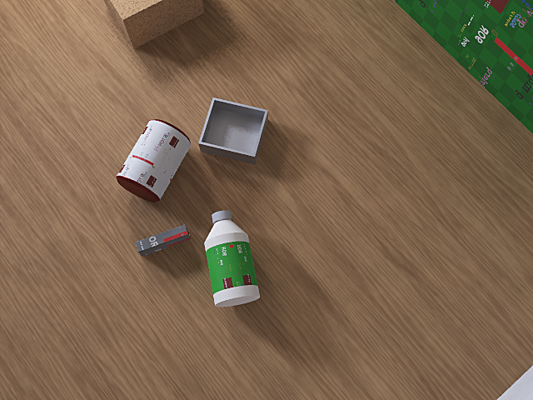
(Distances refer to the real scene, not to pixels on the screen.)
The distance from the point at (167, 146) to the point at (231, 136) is 12.1 cm.
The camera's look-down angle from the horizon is 72 deg.
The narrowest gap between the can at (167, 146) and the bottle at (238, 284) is 8.3 cm.
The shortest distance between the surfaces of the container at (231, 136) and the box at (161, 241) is 13.0 cm.
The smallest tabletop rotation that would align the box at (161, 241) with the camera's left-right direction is 21 deg.
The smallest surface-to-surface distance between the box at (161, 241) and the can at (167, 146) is 4.9 cm.
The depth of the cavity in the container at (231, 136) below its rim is 3.0 cm.
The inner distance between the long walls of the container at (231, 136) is 7.5 cm.
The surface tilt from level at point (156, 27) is 90 deg.
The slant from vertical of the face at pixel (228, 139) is 90 deg.
